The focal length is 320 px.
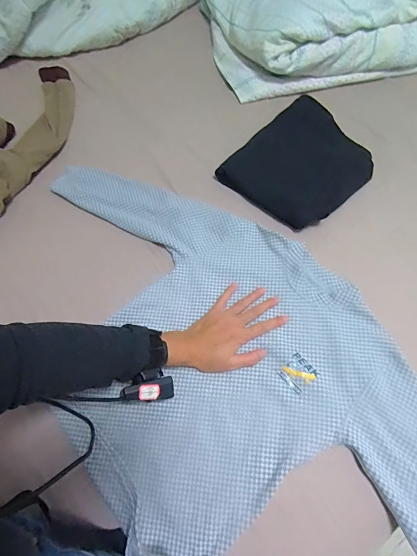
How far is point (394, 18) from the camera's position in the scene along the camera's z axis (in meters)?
0.66

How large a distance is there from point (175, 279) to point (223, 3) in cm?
72.3

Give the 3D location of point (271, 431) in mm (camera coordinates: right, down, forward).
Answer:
(88, 213, 449)

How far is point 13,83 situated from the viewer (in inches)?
36.97

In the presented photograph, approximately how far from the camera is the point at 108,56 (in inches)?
35.18

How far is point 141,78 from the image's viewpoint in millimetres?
934

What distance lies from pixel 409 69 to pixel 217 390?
78.4 centimetres

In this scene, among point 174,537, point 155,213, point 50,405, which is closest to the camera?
point 174,537

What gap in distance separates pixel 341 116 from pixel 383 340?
46.6 centimetres

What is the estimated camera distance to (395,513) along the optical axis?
0.39 m

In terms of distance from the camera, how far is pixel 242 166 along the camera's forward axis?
0.62m

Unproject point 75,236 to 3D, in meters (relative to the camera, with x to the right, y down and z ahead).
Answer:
(-0.331, -0.104, 0.804)

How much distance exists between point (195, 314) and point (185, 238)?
0.14m

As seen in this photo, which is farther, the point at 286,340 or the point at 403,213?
the point at 403,213

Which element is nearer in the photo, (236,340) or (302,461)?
(302,461)

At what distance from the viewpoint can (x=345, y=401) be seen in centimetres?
45.2

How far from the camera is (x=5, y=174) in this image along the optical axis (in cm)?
67.3

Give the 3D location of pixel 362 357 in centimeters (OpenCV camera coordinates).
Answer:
(22.6, 11.7, 47.4)

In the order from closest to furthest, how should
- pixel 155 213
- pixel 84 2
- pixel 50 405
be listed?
pixel 50 405
pixel 155 213
pixel 84 2

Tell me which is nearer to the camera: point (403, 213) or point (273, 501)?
point (273, 501)

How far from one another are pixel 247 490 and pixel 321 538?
0.11 metres

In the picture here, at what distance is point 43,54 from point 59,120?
316 mm

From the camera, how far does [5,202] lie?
0.68m
